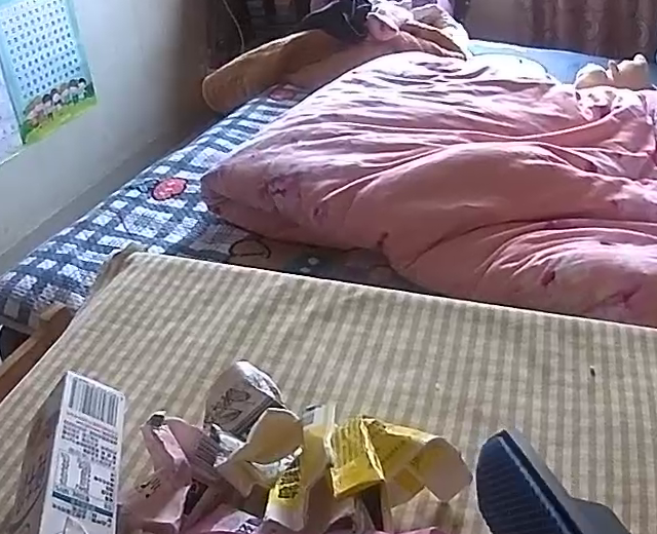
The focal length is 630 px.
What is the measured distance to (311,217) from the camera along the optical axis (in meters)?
1.035

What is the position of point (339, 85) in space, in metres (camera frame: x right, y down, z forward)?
(0.031, -0.395, 1.349)

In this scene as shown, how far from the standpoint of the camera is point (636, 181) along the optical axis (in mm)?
1087

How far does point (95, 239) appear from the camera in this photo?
1.165 m

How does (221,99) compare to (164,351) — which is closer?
(164,351)

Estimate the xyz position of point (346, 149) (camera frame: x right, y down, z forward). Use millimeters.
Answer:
(34, -204, 1093)

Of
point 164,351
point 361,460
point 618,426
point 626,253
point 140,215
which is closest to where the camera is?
point 361,460

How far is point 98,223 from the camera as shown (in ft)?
4.030

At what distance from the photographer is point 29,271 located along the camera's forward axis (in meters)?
1.074

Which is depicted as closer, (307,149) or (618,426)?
(618,426)

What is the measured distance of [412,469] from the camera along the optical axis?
26.7 centimetres

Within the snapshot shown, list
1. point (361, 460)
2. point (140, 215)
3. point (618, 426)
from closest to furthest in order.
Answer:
point (361, 460), point (618, 426), point (140, 215)

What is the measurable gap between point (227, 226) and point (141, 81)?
154.1cm

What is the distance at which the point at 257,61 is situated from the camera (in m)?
1.828

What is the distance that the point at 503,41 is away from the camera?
8.629 feet

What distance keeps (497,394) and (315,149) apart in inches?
31.68

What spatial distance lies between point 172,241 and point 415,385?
862mm

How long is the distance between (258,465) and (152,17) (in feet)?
8.278

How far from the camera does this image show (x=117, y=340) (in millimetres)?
426

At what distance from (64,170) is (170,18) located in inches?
35.09

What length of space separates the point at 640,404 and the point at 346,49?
1541mm

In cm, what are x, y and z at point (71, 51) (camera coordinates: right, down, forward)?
(-91.0, -78.8, 205.7)

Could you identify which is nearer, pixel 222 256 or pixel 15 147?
pixel 222 256
